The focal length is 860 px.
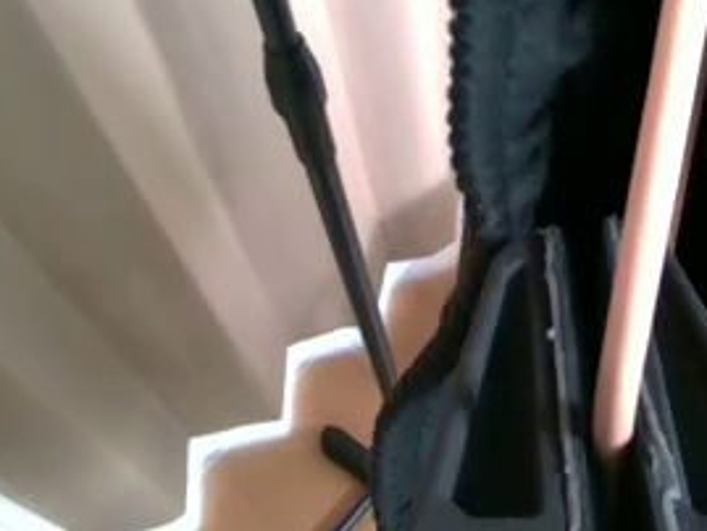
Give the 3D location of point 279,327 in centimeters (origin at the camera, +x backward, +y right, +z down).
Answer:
(-120.7, -9.4, 8.6)

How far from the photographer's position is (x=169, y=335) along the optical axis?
42.65 inches

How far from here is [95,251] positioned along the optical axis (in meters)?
0.937

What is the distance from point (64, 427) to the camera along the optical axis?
1.051 m

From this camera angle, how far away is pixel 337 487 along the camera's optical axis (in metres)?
1.260

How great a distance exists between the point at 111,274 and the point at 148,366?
0.549ft

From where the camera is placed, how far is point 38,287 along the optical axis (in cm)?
91.4

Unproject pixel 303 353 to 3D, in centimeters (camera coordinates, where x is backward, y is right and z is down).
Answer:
(-127.9, -6.7, 13.0)

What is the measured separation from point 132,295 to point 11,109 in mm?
282

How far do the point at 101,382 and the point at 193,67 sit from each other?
0.401 meters

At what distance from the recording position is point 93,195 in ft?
2.922

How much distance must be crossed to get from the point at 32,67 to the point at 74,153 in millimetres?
100

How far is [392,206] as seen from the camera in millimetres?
1171

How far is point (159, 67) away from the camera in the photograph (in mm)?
848

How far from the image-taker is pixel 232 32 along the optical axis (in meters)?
0.867

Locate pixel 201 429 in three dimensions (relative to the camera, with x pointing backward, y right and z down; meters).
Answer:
(-1.236, -0.205, 0.230)

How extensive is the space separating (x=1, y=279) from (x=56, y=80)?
0.682ft

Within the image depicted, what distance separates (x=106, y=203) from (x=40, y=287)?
0.107 m
